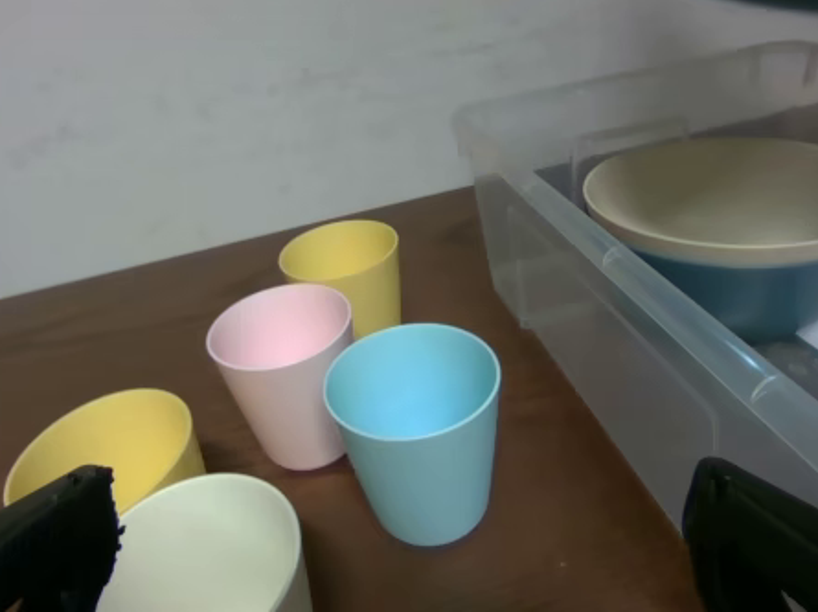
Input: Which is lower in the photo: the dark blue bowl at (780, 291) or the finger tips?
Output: the finger tips
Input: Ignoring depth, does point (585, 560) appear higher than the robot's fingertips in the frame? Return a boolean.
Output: false
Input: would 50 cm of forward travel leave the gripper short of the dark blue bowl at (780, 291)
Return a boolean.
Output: false
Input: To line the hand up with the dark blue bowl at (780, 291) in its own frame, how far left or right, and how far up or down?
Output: right by 21.0 cm; down by 7.2 cm
